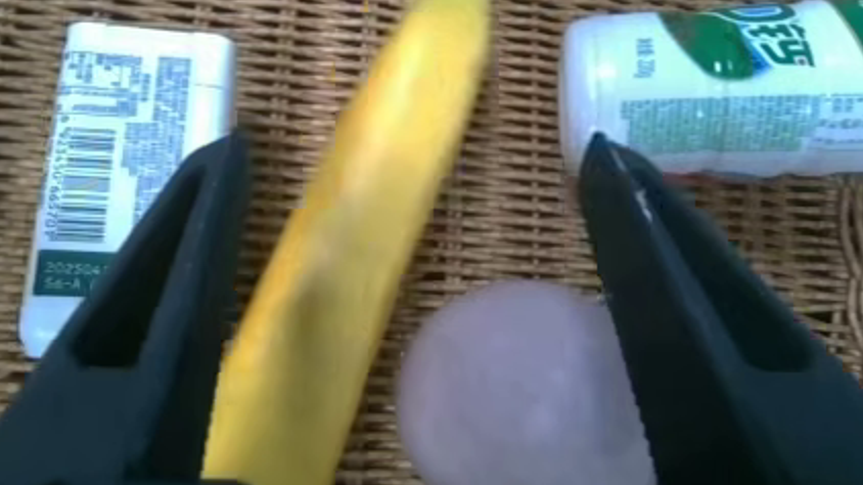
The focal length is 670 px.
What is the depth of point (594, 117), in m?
0.188
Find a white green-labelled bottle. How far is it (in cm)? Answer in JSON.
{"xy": [796, 82], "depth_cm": 17.5}
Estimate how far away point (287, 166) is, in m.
0.210
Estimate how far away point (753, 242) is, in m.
0.236
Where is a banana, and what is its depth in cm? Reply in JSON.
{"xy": [350, 244], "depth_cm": 17.4}
